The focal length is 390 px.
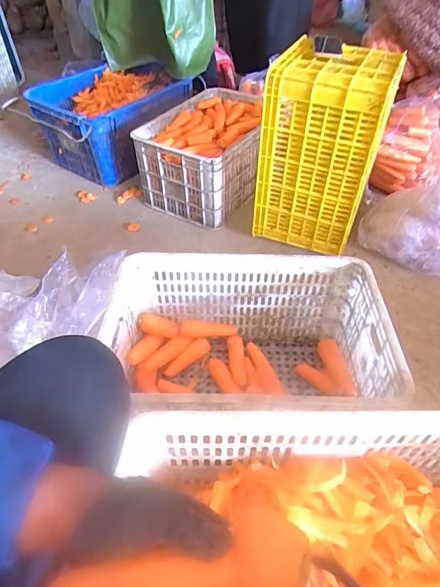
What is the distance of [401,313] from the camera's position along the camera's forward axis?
3.673ft

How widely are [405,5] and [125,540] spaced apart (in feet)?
6.003

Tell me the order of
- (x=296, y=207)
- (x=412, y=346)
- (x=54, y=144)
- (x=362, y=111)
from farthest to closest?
1. (x=54, y=144)
2. (x=296, y=207)
3. (x=412, y=346)
4. (x=362, y=111)

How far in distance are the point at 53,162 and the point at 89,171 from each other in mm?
223

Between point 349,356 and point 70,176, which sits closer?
point 349,356

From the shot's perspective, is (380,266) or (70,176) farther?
(70,176)

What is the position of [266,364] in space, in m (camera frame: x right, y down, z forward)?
(0.106, 0.163, 0.901)

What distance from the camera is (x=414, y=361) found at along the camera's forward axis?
1.004 meters

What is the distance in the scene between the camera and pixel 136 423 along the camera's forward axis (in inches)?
21.34

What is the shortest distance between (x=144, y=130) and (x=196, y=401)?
1.095m

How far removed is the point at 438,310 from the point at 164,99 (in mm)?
1229

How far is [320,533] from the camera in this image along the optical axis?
0.536 m

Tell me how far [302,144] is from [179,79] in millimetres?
821

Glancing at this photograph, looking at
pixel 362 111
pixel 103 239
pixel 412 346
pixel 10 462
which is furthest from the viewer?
pixel 103 239

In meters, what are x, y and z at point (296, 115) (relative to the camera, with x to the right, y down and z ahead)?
(0.197, -0.455, 1.005)

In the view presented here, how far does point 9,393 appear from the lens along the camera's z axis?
0.429m

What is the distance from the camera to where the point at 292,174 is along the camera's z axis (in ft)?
3.674

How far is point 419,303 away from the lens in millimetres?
1129

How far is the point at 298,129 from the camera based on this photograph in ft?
3.399

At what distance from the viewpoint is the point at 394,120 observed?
1340 millimetres

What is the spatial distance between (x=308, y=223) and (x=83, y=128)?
33.20 inches

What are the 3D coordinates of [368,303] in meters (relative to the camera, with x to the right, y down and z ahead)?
(0.301, 0.021, 0.798)

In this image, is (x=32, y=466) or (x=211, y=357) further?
(x=211, y=357)
